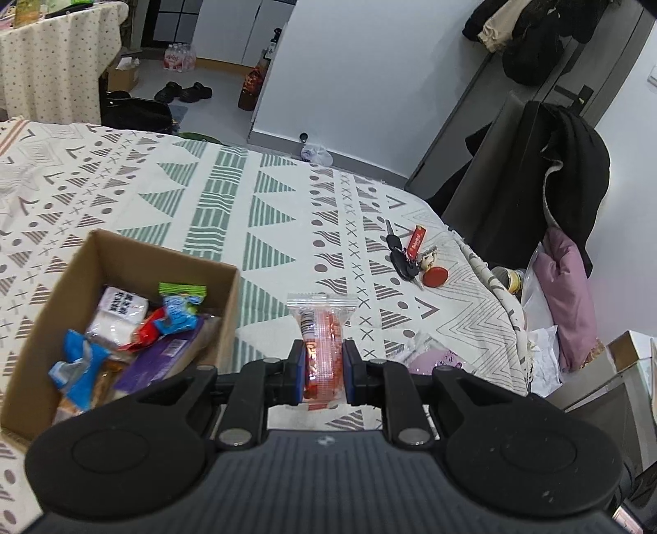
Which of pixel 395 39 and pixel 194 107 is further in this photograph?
pixel 194 107

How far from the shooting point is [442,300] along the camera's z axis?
457mm

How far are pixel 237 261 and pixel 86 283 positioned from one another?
7.54 inches

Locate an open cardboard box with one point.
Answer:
[103,255]

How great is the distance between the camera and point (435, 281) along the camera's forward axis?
1.519ft

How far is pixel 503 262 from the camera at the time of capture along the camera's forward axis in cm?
61.2

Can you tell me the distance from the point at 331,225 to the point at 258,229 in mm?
118

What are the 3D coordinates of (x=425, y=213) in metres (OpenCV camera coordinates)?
(0.201, -0.123, 0.581)

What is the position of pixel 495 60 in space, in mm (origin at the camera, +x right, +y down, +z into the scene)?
(793, -996, 996)

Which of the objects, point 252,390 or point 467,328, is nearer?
point 252,390

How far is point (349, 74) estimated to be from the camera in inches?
45.91

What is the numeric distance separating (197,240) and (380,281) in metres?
0.262

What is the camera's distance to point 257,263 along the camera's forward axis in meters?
0.383

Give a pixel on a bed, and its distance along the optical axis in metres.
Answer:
(288, 214), 0.463 metres

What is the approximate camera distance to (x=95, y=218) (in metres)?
0.329

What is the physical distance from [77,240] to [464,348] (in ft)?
1.807

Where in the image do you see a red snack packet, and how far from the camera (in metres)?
(321,349), 0.140 metres

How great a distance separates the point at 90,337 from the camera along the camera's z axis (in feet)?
0.695

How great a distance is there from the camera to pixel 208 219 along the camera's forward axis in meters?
0.403

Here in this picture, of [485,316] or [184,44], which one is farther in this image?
[184,44]
